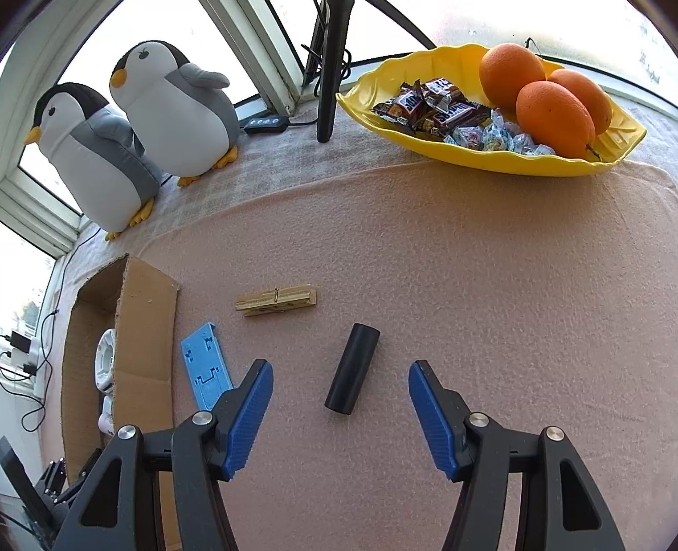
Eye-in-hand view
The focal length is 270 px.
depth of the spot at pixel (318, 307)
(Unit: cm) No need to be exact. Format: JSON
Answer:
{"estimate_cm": 18}
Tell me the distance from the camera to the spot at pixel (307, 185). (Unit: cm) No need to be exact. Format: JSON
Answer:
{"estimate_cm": 24}
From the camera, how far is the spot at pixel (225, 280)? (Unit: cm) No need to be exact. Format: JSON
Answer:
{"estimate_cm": 22}
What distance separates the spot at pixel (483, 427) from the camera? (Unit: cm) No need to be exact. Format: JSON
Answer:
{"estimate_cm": 7}
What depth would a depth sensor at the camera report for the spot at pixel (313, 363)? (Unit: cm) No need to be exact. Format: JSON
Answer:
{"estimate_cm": 17}
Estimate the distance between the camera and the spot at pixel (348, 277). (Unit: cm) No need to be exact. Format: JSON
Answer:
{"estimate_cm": 19}
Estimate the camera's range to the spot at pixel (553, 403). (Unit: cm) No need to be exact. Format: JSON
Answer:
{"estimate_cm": 11}
